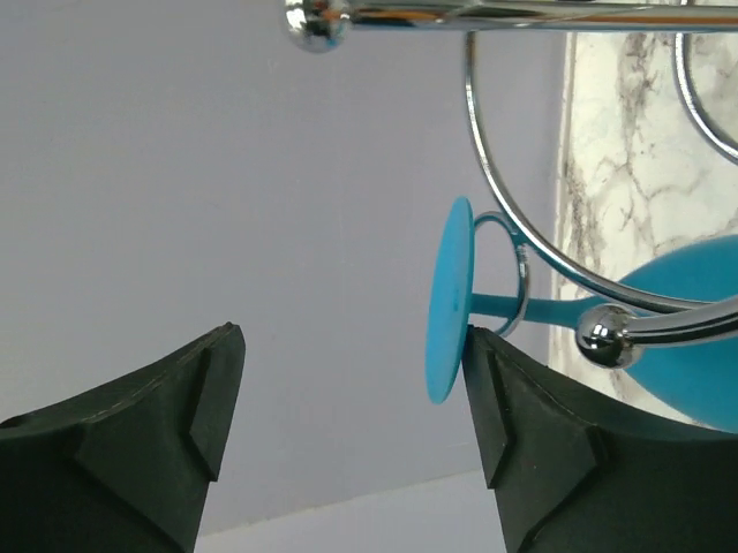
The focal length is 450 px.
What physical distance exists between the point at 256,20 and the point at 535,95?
0.280 m

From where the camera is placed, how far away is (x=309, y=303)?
45.6cm

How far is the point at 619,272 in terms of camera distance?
0.414 metres

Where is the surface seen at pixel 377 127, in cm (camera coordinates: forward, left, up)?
(43.1, -0.5, 14.8)

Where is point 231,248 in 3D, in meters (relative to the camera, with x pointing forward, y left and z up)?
(0.424, 0.133, 0.032)

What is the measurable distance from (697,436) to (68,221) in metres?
0.450

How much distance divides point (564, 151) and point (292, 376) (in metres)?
0.368

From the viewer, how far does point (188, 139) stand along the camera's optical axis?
1.289ft

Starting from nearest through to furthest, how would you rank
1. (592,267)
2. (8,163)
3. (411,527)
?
1. (8,163)
2. (592,267)
3. (411,527)

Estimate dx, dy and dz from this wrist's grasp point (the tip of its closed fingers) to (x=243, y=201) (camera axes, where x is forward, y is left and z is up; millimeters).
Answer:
(268, 112, 94)

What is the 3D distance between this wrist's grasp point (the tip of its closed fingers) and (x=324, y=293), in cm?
31.1

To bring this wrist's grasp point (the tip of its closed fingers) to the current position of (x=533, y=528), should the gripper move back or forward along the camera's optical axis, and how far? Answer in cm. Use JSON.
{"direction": "back", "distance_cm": 6.1}

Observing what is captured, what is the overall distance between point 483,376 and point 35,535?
0.329ft

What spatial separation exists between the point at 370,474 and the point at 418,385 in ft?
0.389

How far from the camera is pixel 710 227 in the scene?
324mm

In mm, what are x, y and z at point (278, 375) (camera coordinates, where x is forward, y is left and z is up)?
(464, 97, -95)

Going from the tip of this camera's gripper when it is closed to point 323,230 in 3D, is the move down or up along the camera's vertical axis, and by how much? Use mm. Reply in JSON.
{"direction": "up", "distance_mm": 69}

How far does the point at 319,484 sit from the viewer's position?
0.505 m

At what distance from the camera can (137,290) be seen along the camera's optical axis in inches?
16.18

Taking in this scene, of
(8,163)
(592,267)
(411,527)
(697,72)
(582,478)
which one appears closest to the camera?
(582,478)

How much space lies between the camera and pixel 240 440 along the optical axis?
1.536ft

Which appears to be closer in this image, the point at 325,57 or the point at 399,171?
the point at 325,57

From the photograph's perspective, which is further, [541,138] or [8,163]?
[541,138]

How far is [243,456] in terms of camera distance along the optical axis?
0.473 meters

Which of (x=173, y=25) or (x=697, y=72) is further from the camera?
(x=173, y=25)

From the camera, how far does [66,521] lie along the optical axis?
6.5cm

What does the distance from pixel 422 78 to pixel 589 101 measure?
0.161 metres
